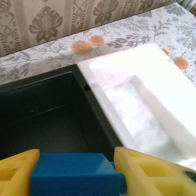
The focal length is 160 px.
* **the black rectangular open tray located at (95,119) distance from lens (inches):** 6
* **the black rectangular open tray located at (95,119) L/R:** right
